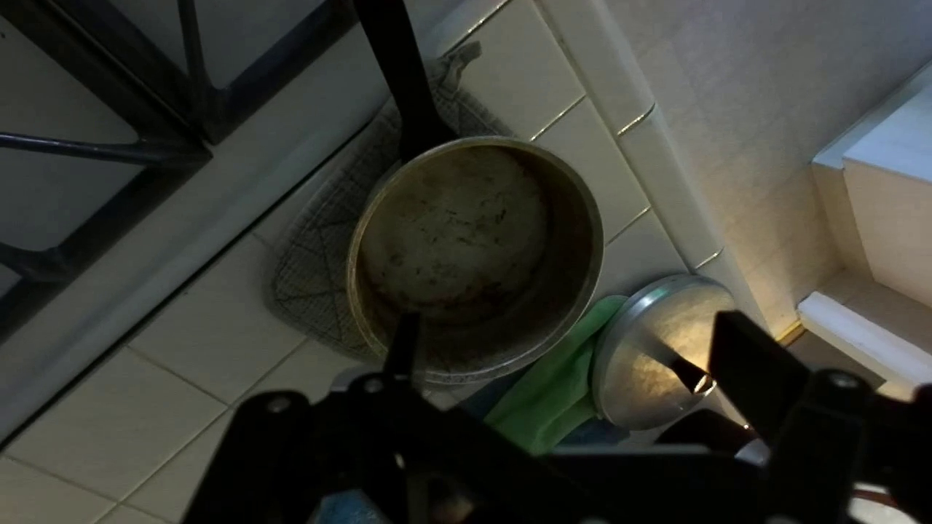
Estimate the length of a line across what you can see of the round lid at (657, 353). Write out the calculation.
Actual size ≈ 14.9 cm
Edges: (637, 430), (679, 274)
Size in pixels = √((679 − 637)² + (430 − 274)²) = 162 px
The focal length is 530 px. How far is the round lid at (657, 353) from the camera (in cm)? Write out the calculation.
Distance = focal length × actual size ÷ size in pixels = 530 × 14.9 ÷ 162 = 48.7 cm
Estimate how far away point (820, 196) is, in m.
1.796
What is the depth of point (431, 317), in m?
0.393
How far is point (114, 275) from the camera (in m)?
0.334
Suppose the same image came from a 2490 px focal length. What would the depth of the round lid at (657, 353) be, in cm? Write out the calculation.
Distance = focal length × actual size ÷ size in pixels = 2490 × 14.9 ÷ 162 = 229.0 cm
